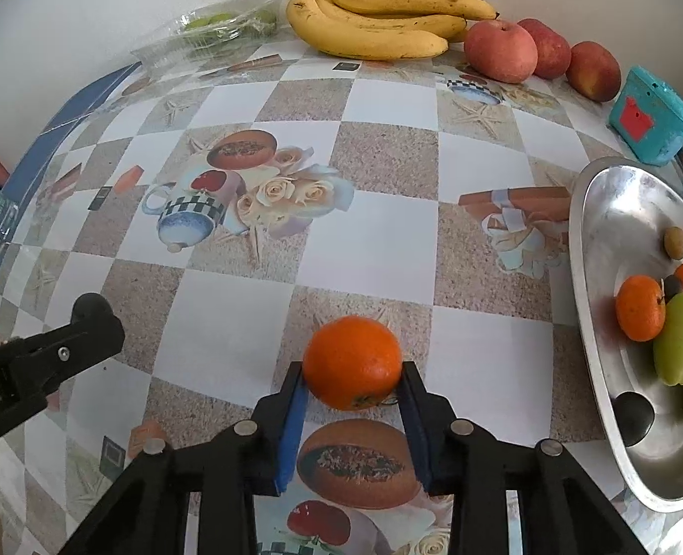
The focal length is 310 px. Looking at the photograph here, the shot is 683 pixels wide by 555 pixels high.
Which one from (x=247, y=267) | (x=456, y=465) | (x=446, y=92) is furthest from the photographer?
(x=446, y=92)

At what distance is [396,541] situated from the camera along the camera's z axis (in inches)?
3.64

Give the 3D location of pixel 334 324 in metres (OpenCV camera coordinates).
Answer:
(-0.003, 0.017, 0.111)

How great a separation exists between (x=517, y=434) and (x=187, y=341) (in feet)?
0.54

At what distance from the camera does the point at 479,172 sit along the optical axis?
0.555 ft

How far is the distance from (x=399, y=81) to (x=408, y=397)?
23.9 cm

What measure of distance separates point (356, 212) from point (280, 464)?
5.05 inches

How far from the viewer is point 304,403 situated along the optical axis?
0.10 meters

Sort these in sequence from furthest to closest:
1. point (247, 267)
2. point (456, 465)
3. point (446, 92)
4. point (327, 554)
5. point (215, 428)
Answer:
1. point (446, 92)
2. point (247, 267)
3. point (215, 428)
4. point (327, 554)
5. point (456, 465)

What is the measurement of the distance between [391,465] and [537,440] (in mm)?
70

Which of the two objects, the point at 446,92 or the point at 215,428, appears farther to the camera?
the point at 446,92

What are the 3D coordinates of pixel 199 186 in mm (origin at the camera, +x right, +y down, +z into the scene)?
(-94, -61, 182)

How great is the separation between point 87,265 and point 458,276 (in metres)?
0.24

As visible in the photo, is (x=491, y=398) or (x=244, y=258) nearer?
(x=491, y=398)

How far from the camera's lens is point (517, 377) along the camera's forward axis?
12.0cm

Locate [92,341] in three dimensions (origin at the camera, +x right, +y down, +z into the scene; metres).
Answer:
(-0.102, 0.024, 0.092)

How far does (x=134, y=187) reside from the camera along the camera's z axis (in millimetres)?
192

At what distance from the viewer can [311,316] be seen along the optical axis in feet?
0.46

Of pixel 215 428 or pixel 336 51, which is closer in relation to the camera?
pixel 215 428

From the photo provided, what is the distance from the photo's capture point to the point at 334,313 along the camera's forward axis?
14.0 cm

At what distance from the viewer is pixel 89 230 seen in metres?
0.18

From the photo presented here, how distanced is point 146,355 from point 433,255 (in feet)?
0.53

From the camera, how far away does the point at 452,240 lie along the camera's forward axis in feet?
0.50
